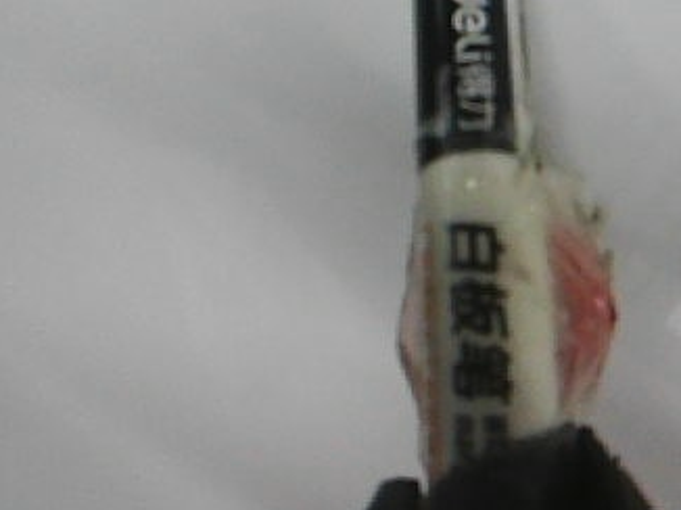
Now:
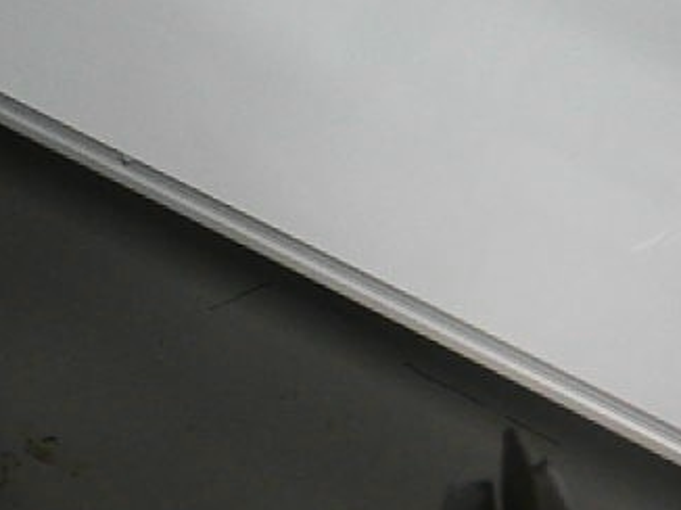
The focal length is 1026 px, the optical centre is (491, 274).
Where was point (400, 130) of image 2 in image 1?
out of view
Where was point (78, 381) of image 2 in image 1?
hidden
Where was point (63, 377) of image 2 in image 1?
hidden
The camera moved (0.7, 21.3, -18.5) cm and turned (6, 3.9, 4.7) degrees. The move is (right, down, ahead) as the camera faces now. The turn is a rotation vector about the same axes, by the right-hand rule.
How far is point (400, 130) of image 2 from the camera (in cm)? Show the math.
Match in image 1: out of view, so can't triangulate
Depth by eye: about 44.9 cm
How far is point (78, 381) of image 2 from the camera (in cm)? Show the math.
Match in image 1: hidden, so can't triangulate
Depth by eye: about 120.5 cm
